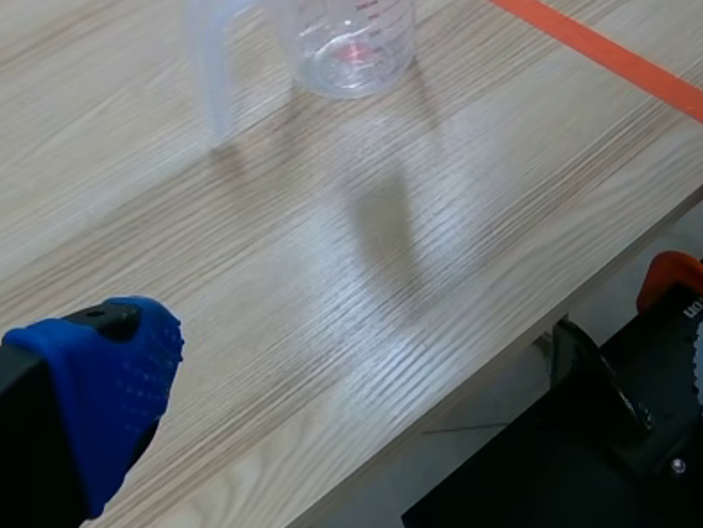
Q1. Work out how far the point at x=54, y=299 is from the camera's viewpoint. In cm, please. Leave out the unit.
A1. 35.7

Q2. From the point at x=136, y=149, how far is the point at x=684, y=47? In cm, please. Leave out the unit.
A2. 31.7

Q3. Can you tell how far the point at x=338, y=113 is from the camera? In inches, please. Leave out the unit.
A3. 16.0

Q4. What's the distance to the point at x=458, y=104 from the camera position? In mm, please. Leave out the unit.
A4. 395

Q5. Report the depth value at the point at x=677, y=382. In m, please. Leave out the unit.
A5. 0.503

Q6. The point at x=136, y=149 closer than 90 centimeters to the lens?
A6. yes

